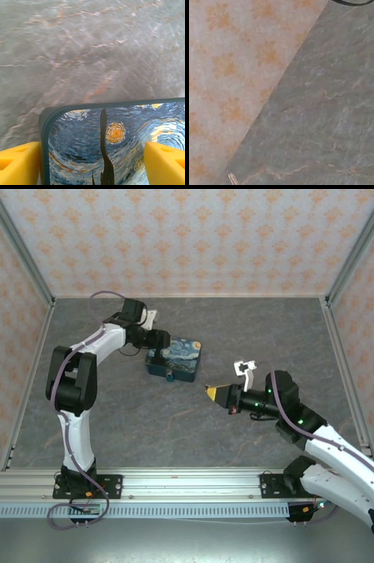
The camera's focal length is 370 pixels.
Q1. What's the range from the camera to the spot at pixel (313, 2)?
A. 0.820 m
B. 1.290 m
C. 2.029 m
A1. A. 0.820 m

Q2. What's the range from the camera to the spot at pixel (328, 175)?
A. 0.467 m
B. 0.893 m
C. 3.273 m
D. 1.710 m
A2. A. 0.467 m

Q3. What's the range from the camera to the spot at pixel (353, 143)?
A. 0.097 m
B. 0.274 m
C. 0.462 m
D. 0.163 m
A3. C. 0.462 m

